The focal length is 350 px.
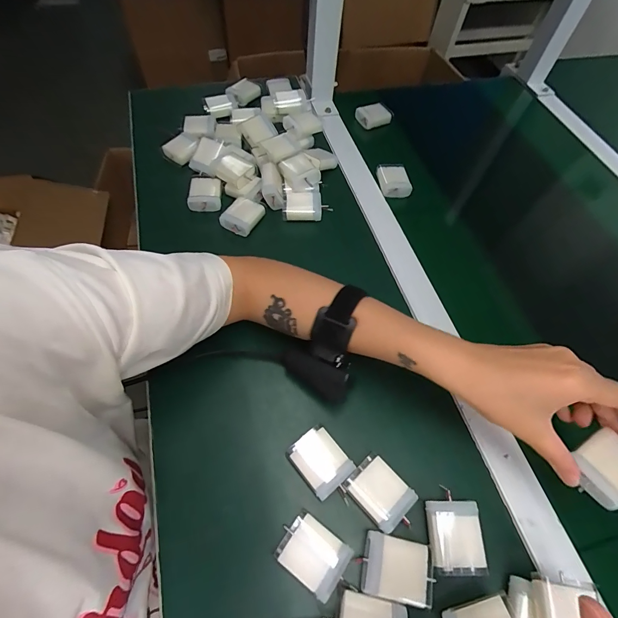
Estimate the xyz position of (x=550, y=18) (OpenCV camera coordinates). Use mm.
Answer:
(425, -510, 611)

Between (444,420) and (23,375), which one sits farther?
(444,420)

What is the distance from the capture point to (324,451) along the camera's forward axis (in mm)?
311

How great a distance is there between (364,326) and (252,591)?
0.23 meters

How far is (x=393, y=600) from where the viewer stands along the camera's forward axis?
0.26m

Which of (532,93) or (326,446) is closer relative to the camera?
(326,446)

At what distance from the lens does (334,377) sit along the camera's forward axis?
31.7 centimetres

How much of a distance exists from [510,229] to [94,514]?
7.633 ft

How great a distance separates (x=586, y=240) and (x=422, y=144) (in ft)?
4.22

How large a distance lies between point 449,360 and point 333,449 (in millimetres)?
129

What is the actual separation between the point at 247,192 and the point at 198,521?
1.261 ft

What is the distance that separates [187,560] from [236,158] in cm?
46.8

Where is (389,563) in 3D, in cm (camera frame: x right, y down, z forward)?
(6.4, 20.1, 27.5)

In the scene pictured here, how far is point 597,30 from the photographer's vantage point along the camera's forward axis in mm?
1529

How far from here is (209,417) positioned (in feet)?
1.10

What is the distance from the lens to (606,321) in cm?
164.4

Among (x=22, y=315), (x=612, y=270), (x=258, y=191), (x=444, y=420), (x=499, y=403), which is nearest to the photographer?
(x=22, y=315)

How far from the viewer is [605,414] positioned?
0.921ft

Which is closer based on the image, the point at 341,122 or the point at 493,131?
the point at 341,122

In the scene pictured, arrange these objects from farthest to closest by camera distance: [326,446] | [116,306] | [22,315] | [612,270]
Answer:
[612,270]
[326,446]
[116,306]
[22,315]

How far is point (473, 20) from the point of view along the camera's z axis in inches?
56.07

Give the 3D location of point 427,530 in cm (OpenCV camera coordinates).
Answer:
(9.9, 18.5, 29.0)

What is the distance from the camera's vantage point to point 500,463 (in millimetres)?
333
